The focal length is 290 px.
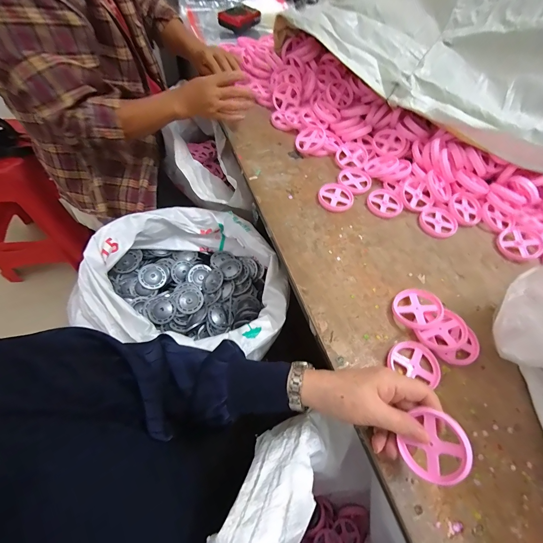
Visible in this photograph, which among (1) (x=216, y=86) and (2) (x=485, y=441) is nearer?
(2) (x=485, y=441)

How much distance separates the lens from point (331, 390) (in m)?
0.303

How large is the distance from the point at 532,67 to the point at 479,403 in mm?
564

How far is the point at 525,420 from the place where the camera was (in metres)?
0.354

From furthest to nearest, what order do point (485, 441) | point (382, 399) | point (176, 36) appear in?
point (176, 36)
point (485, 441)
point (382, 399)

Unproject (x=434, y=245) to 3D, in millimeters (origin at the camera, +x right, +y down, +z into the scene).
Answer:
(285, -45, 500)

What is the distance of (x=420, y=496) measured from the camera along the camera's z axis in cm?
30.7

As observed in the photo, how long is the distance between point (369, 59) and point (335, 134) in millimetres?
142

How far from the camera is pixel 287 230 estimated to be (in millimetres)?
489

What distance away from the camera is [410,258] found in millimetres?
480

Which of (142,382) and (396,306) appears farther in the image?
(396,306)

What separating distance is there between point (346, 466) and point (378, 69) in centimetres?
80.4

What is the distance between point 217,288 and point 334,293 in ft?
0.951

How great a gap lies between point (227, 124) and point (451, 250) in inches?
20.00

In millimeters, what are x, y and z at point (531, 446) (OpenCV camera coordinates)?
(306, 206, 337)

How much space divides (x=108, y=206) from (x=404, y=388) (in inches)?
28.18

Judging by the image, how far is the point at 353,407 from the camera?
29.0cm

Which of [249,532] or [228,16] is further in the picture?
[228,16]

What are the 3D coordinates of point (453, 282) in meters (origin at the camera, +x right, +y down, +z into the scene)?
(0.293, 0.018, 0.462)

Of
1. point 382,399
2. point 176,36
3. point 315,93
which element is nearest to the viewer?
point 382,399

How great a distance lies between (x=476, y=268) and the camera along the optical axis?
1.585 ft

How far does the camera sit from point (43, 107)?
0.510m

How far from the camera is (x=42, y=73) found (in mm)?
472
